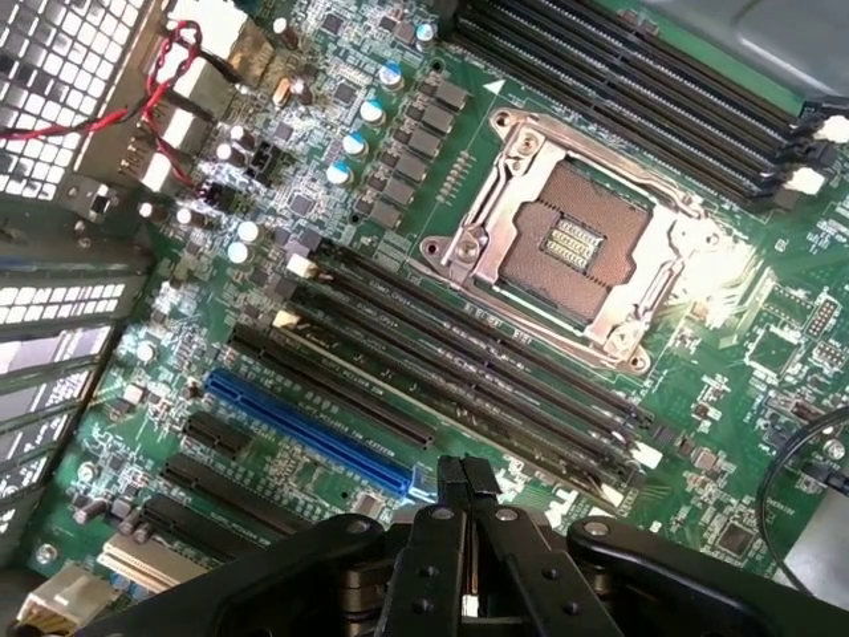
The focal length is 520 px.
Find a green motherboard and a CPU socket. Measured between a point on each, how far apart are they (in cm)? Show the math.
Green motherboard: at (744, 345), depth ≈ 20.6 cm
CPU socket: at (576, 239), depth ≈ 20.5 cm
Gap across the image ≈ 8.0 cm
Depth gap = 20.6 − 20.5 = 0.1 cm
Total distance = √(gap across the image² + depth gap²) = √(8.0² + 0.1²) = 8.0 cm
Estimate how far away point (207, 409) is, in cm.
21.6
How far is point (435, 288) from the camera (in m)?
0.208
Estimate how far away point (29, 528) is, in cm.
22.2
